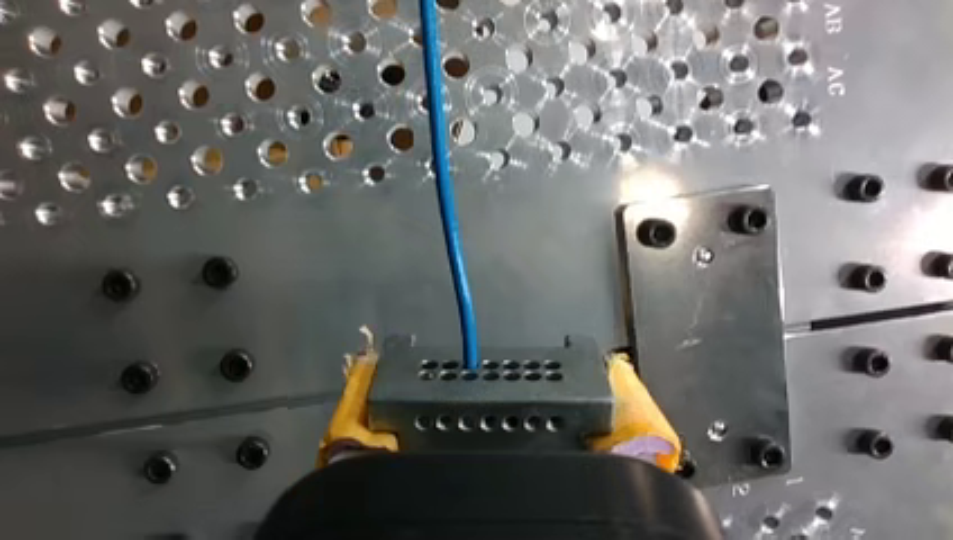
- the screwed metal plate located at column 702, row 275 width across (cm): 4.8
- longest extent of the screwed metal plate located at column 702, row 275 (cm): 9.7
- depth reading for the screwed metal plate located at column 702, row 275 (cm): 22.1
